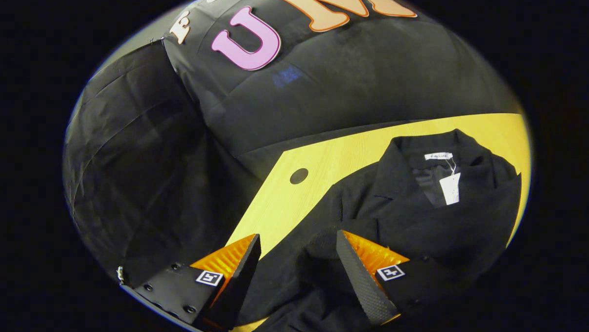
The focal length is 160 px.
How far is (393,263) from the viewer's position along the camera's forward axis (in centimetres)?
7.1

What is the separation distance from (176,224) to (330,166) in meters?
0.628

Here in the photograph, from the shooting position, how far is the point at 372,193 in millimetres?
233

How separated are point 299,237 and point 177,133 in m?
0.750

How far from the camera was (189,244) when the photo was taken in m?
0.480

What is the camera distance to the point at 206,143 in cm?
73.9

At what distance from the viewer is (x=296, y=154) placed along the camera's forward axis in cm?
48.4

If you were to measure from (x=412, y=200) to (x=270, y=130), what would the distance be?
22.29 inches

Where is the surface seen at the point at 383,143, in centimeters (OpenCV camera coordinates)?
(20.3, -6.2, 32.9)

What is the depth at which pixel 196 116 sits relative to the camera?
2.323 feet

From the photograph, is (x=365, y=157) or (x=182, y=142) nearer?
(x=365, y=157)

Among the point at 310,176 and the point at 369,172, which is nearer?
the point at 369,172

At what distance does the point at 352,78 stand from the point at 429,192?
1.221 feet

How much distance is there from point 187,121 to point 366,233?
877mm

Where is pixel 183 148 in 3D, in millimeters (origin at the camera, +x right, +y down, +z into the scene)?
(-518, -107, 627)

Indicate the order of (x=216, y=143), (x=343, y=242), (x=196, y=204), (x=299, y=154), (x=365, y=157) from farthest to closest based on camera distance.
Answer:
(x=216, y=143) → (x=196, y=204) → (x=299, y=154) → (x=365, y=157) → (x=343, y=242)

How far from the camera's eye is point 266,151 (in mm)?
723

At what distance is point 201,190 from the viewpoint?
630 millimetres

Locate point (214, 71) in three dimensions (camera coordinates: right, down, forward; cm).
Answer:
(-33.9, -47.7, 52.2)

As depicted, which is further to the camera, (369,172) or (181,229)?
(181,229)

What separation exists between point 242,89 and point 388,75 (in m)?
0.501

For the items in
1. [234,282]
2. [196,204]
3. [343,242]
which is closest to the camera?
[234,282]

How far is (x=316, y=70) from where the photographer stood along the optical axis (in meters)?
0.390
